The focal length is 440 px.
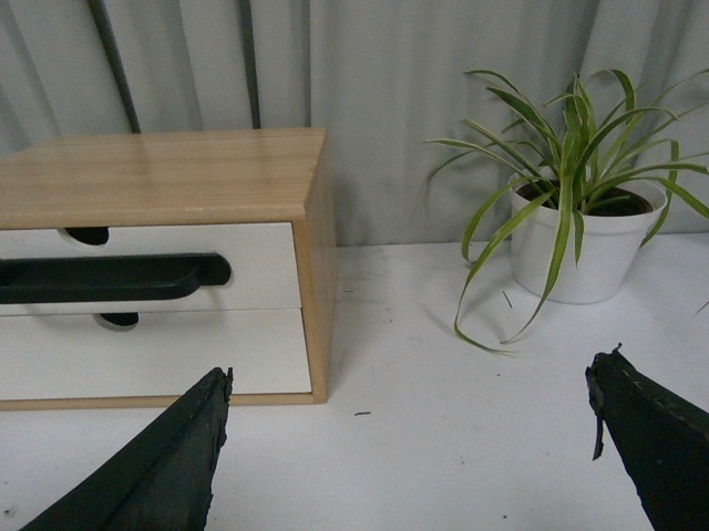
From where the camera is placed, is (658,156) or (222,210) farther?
(658,156)

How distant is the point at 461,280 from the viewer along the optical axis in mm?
648

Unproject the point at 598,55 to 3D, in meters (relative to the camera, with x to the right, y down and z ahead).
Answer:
(0.310, -0.274, 0.555)

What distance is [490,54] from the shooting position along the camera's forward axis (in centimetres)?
57.3

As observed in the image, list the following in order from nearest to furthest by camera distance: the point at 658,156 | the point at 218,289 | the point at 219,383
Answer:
the point at 219,383, the point at 218,289, the point at 658,156

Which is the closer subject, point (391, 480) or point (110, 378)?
point (391, 480)

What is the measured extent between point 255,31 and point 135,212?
327 mm

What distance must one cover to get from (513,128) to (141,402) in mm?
589

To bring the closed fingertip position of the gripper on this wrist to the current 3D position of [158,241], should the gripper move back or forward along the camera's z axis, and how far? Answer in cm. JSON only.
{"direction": "forward", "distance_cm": 24.4}

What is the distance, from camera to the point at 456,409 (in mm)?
435

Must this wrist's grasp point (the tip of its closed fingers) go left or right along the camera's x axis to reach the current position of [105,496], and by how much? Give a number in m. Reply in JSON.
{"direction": "left", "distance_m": 0.044}

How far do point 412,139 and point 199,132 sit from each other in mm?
293

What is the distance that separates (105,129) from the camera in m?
0.609

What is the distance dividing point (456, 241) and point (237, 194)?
475 millimetres

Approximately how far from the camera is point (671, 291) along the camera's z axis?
0.603 meters

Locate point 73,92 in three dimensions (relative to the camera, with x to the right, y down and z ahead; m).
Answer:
(-0.371, -0.236, 0.577)

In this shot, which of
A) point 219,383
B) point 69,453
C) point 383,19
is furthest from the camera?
point 383,19

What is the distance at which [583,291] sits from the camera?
1.859 feet

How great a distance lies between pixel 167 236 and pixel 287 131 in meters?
0.265

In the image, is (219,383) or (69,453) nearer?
(219,383)

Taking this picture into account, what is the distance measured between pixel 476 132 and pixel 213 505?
558mm

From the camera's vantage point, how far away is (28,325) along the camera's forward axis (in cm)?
38.4

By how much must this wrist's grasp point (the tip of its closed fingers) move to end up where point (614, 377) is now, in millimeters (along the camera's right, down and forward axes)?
(47, 0, -8)

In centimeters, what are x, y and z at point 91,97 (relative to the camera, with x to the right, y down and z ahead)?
(-35.2, -23.1, 58.3)

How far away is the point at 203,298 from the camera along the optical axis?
0.371 m

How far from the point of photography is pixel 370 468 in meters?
0.381

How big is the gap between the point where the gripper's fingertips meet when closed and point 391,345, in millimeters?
431
